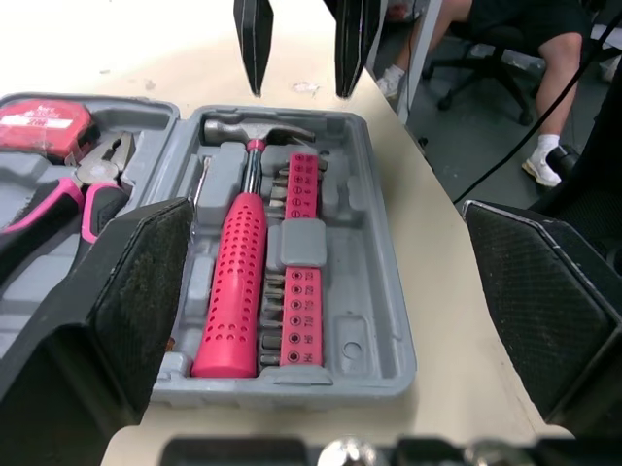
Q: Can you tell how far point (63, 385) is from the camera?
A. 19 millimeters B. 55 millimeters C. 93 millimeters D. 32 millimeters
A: B
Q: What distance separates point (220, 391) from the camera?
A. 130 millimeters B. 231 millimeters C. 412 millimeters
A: A
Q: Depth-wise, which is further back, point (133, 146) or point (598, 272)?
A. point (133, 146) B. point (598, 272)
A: A
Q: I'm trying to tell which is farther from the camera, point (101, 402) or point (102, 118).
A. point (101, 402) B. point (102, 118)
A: B
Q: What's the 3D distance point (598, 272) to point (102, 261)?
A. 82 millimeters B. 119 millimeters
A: A
